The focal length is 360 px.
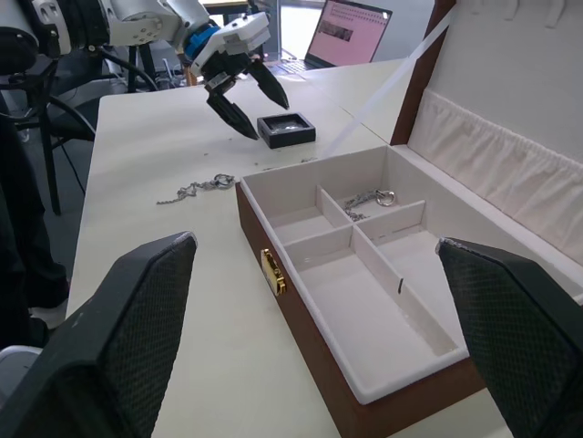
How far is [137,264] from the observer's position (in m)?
0.073

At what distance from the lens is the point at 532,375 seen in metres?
0.065

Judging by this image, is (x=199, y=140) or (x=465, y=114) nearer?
(x=465, y=114)

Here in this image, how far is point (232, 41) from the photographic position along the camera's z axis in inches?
15.52

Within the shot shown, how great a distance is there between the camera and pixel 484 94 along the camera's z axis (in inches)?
11.92

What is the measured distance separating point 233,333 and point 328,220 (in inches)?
5.82

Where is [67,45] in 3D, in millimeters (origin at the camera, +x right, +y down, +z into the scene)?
(-234, -182, 372)

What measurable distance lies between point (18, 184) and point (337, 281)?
887 mm

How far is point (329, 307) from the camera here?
273mm

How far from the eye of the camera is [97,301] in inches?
2.50

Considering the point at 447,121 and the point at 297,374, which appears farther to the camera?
the point at 447,121

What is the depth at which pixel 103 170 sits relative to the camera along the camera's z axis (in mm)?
453

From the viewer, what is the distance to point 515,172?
28.0 cm

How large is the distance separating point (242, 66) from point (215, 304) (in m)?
0.285

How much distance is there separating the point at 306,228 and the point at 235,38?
0.224 metres

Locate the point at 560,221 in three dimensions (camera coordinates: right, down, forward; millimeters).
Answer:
(194, 2, 253)

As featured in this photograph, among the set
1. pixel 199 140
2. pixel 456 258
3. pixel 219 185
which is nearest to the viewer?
pixel 456 258

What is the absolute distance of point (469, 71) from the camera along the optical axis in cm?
31.4

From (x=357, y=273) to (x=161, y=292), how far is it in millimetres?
238

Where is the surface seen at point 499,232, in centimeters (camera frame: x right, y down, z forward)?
(16.0, 1.1, 27.0)

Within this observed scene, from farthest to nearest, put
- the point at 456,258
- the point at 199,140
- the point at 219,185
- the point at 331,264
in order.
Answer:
1. the point at 199,140
2. the point at 219,185
3. the point at 331,264
4. the point at 456,258

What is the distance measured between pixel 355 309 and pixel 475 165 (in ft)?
0.550

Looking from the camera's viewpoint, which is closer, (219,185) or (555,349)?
(555,349)
